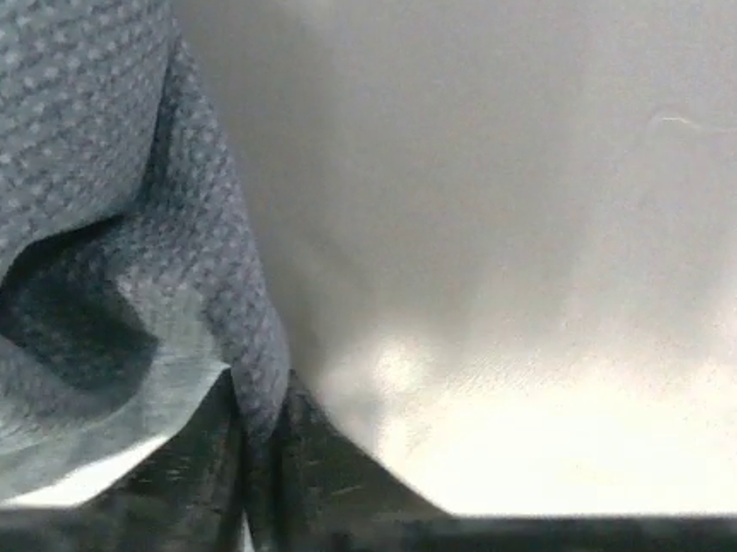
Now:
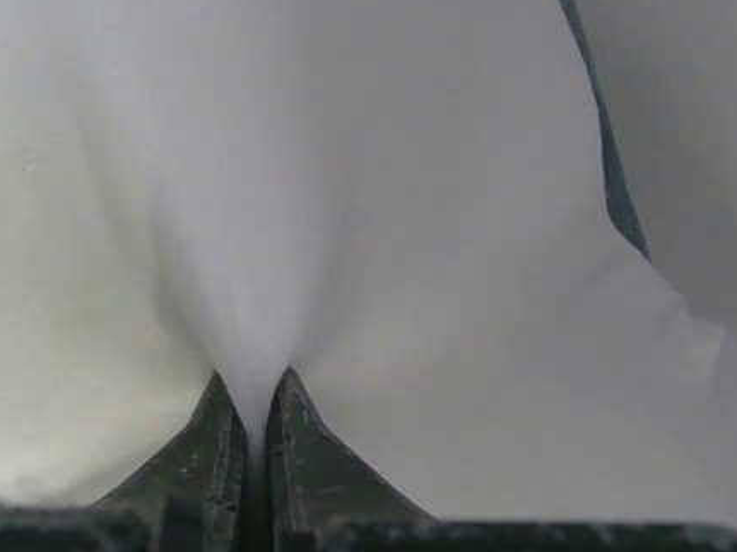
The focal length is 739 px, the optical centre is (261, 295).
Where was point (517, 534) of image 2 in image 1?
on the gripper
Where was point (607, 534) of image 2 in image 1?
on the gripper
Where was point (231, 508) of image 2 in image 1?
on the gripper
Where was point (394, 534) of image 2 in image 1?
on the gripper
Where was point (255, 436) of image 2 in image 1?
on the gripper
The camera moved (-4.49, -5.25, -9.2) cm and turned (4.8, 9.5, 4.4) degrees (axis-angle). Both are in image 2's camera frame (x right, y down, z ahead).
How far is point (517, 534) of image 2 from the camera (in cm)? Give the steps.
Same point in image 1: it moves with the camera, so can't triangulate
Depth: about 3.3 cm
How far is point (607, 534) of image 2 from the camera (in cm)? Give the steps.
Same point in image 1: it moves with the camera, so can't triangulate
Depth: about 3.3 cm
